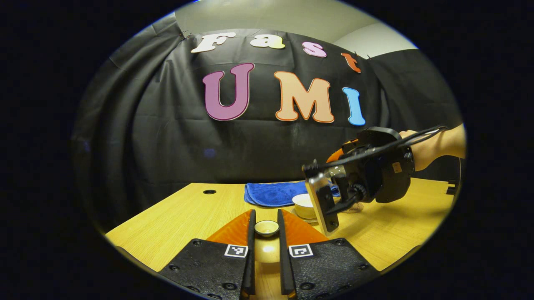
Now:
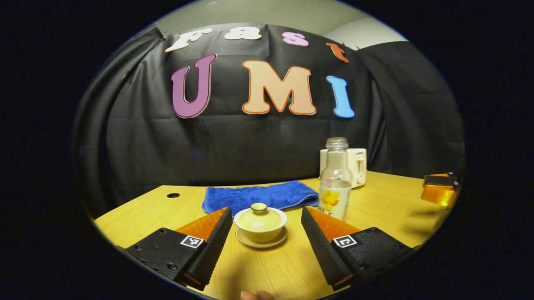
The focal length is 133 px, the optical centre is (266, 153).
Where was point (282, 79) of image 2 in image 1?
[307, 90]
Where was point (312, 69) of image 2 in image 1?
[330, 81]
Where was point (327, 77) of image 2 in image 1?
[343, 88]
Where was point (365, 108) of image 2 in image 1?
[374, 116]
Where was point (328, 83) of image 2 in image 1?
[344, 94]
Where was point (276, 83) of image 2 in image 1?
[302, 93]
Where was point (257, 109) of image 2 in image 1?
[287, 116]
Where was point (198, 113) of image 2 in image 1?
[235, 117]
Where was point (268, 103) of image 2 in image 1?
[297, 112]
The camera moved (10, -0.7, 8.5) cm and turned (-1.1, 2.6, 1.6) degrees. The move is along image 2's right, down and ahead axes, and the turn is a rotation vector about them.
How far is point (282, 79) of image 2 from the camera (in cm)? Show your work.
Same point in image 1: (307, 90)
Lens distortion: too large to triangulate
Depth by eye ~ 51.8 cm
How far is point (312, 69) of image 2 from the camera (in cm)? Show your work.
Same point in image 1: (330, 81)
Lens distortion: too large to triangulate
Depth by eye ~ 55.0 cm
